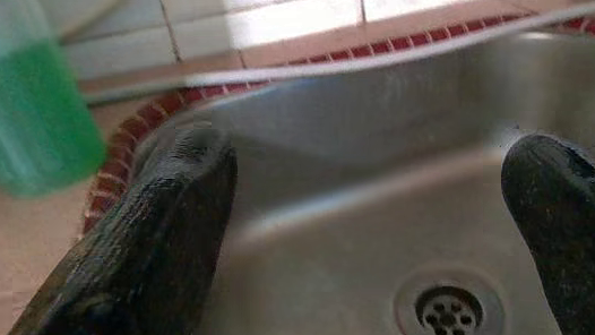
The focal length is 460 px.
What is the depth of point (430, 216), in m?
0.42
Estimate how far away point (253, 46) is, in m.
0.43
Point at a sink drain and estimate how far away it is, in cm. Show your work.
Location: (449, 315)
Edges: (395, 314), (502, 314)
Size in pixels = 502 - 395 = 107 px
Real size ~ 7.8 cm
Depth = focal length * real size / size in pixels = 460 * 7.8 / 107 = 33.5 cm
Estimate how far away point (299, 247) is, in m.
0.41
